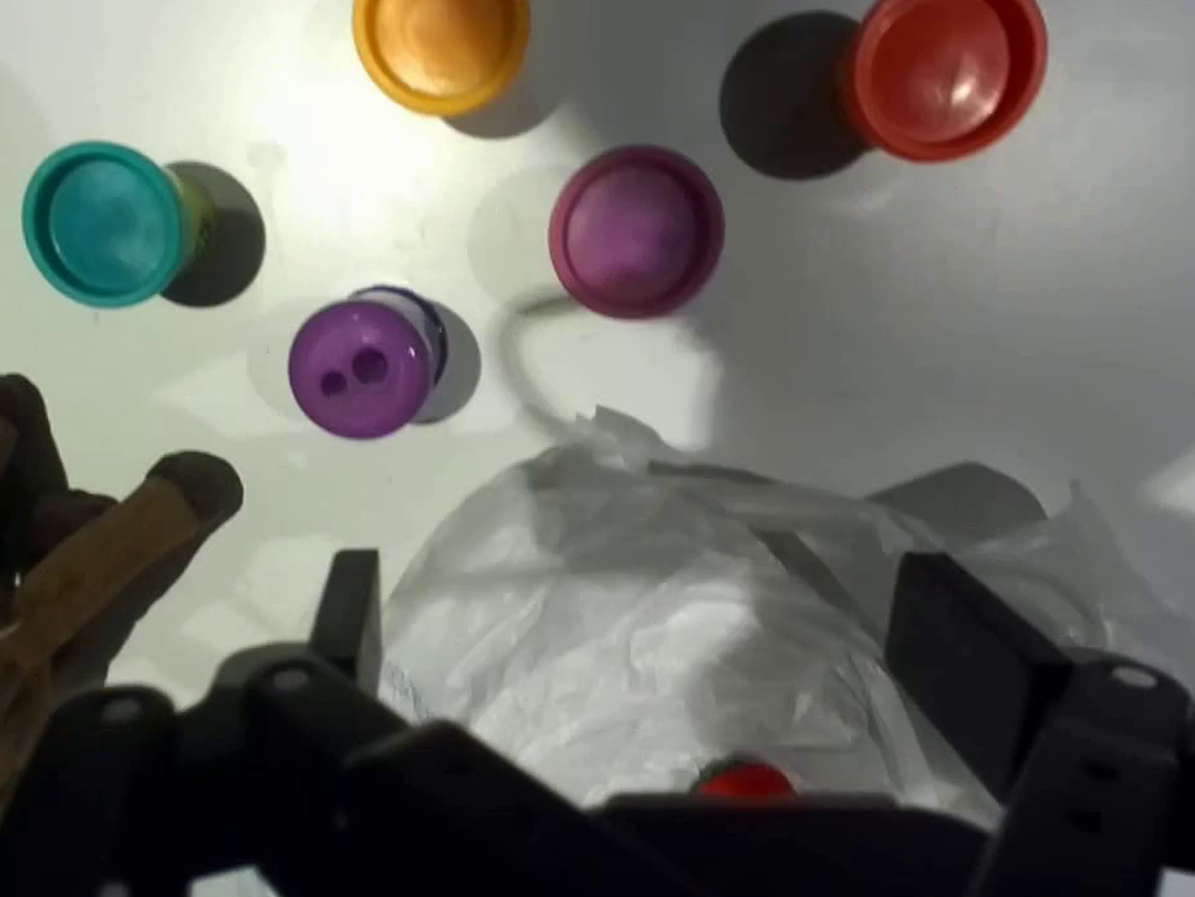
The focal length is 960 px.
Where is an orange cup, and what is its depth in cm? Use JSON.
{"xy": [439, 28], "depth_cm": 26.6}
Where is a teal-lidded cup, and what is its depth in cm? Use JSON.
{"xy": [116, 217], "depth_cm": 29.2}
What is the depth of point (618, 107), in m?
0.318
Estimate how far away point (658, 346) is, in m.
0.337
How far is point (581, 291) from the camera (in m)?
0.283
